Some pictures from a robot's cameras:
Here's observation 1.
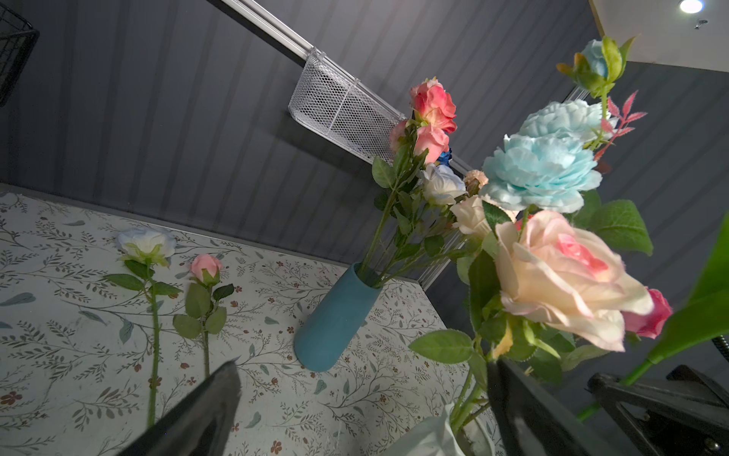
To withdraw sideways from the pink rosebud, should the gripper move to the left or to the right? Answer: left
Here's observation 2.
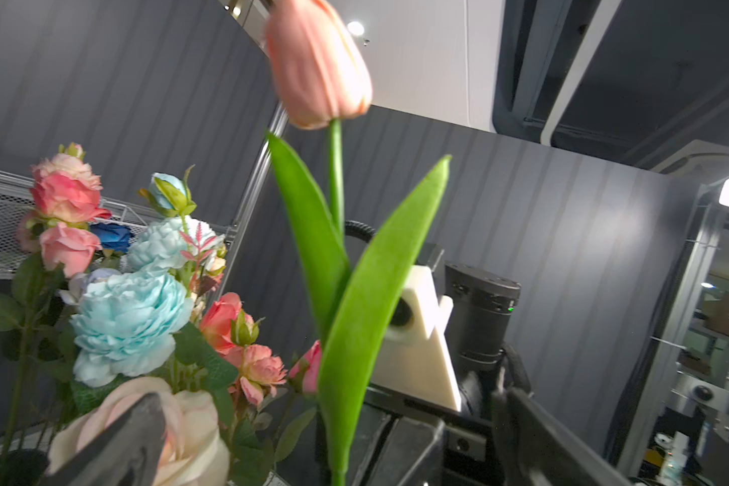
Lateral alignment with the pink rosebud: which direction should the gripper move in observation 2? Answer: left
